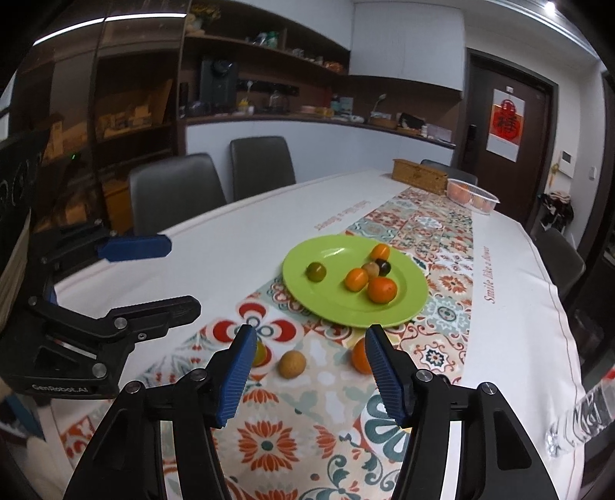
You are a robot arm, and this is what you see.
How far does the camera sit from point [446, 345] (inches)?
10in

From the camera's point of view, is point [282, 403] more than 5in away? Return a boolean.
true

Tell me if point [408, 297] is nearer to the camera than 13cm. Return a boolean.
false

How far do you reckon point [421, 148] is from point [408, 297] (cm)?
184cm

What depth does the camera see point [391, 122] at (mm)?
1766mm

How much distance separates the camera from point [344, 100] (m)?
2.02m

